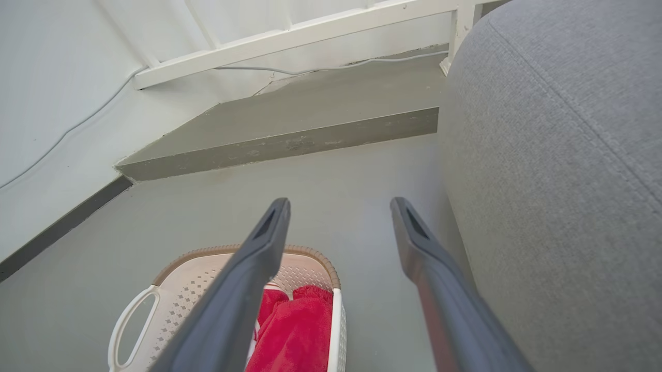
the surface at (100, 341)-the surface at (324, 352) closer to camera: The surface at (324, 352).
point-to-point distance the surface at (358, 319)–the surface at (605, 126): 363 mm.
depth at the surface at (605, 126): 139 mm.
